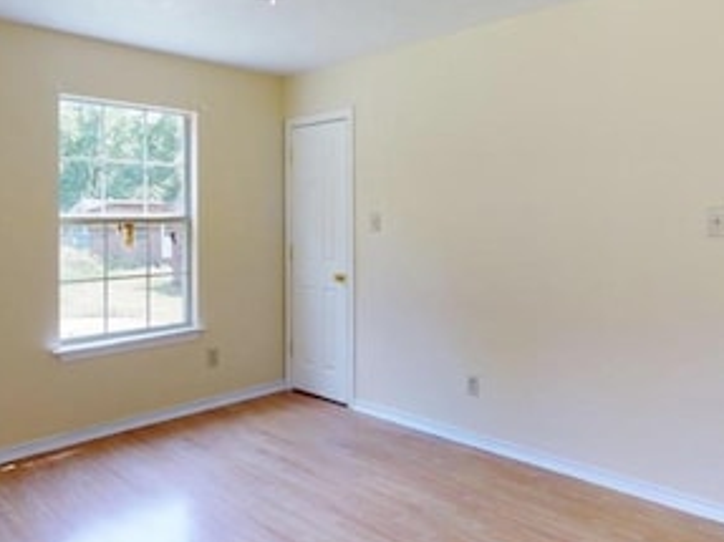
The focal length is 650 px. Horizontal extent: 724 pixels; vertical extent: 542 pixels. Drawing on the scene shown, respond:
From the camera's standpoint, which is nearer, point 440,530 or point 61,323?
point 440,530

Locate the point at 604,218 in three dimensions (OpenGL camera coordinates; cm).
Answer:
(118, 27, -320)

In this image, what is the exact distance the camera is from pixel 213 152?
4.46 meters

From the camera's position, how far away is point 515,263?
358 cm

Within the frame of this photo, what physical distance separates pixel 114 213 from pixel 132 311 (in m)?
0.64

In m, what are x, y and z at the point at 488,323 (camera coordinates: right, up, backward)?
(0.71, -0.29, -3.73)

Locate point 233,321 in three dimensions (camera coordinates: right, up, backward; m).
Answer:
(-0.92, -0.34, -4.69)

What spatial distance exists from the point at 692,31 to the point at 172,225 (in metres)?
3.23

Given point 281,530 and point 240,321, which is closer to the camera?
point 281,530

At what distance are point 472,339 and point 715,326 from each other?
4.27 feet

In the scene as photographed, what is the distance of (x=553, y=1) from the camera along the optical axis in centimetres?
320

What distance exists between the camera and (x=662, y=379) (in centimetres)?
307

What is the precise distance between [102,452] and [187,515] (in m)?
1.01

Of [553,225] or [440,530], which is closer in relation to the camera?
[440,530]

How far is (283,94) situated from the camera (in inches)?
191

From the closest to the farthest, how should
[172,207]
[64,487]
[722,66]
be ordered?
[722,66]
[64,487]
[172,207]

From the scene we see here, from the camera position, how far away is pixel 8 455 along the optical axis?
362 cm

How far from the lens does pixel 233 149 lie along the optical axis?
4.58 m

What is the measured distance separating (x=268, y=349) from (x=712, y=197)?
319 cm

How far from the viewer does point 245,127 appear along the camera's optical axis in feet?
15.3

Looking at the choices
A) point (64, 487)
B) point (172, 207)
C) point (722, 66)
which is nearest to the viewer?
point (722, 66)

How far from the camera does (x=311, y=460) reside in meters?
3.63

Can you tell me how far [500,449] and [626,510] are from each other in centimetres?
80
